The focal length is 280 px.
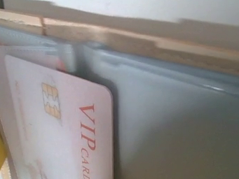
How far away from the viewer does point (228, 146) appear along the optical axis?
0.06m

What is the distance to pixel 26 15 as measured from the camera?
10.1cm

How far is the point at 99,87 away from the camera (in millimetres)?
78

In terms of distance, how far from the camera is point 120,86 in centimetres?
7.6

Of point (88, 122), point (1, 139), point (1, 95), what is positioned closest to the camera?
point (88, 122)

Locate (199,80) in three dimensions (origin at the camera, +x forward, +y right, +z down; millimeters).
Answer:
(62, 18, -2)

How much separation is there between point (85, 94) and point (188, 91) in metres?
0.03

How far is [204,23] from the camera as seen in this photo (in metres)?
0.06

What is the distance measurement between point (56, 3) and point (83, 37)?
1.6 cm

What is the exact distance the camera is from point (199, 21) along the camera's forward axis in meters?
0.06

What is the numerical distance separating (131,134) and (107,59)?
22mm

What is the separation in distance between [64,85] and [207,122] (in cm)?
4.5

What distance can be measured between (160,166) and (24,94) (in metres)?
0.06

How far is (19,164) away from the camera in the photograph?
13.2 cm

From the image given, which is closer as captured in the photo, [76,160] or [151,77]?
[151,77]

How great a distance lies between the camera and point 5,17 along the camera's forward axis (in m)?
0.11

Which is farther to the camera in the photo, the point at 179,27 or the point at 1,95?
the point at 1,95

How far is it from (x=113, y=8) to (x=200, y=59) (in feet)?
0.09

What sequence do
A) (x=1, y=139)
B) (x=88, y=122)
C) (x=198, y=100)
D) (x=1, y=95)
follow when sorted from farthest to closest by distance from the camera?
(x=1, y=139) → (x=1, y=95) → (x=88, y=122) → (x=198, y=100)

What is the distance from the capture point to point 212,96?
62 mm

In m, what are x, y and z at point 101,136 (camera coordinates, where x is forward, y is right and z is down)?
(0.083, -0.006, 0.014)

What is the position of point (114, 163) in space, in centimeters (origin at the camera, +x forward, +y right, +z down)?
(8.7, -0.2, 2.4)

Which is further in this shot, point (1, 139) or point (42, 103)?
point (1, 139)
